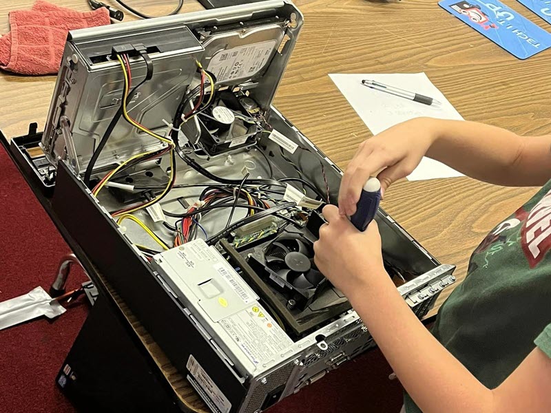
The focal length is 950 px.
- In this picture, how far from the camera is the blue-handled screwdriver in centimetres?
- 104.6 centimeters
- What's the biggest dimension of the white sheet of paper in centimetres?
- 28.7 centimeters
- How much length does the cooling fan located at [293, 268] have in centimetres?
- 9.3 centimeters
- Which one's nearer, the white sheet of paper or the cooling fan located at [293, 268]?
- the cooling fan
